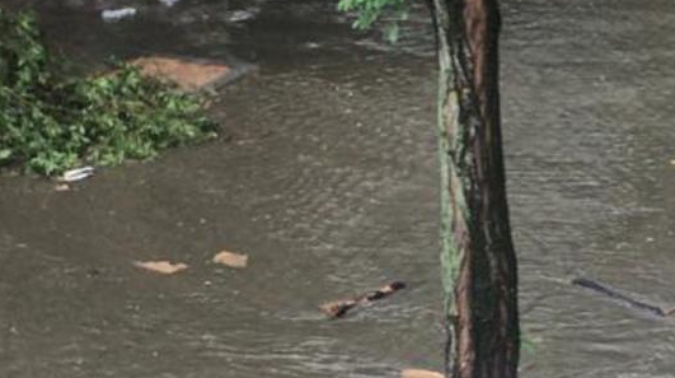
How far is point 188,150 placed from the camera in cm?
1115

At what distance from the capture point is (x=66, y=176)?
34.9 ft

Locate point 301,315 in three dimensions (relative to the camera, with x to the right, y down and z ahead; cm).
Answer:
(-18, 63, 873)

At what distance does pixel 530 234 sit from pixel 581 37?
439 centimetres

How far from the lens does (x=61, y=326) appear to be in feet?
28.1

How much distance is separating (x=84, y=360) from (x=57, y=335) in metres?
0.32

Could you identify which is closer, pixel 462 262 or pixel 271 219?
pixel 462 262

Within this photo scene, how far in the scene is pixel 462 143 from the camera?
18.3 ft

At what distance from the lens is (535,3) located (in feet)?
49.0

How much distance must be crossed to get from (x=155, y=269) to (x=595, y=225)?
2.48 m

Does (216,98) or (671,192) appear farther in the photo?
(216,98)

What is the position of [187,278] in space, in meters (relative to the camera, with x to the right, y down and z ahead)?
(-0.78, 0.47, 9.19)

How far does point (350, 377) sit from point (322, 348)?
344mm

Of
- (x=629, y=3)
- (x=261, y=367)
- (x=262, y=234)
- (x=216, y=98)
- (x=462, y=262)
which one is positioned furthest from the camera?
(x=629, y=3)

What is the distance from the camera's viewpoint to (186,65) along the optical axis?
42.5 ft

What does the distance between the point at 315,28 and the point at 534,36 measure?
69.5 inches

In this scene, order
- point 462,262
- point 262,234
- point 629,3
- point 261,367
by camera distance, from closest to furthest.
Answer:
point 462,262 < point 261,367 < point 262,234 < point 629,3

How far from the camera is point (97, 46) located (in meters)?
13.5

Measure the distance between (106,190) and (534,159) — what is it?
8.67ft

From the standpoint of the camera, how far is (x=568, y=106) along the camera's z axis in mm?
11987

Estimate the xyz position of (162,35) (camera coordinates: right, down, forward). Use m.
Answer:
(-1.37, -1.20, 13.86)

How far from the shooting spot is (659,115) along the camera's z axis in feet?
38.9
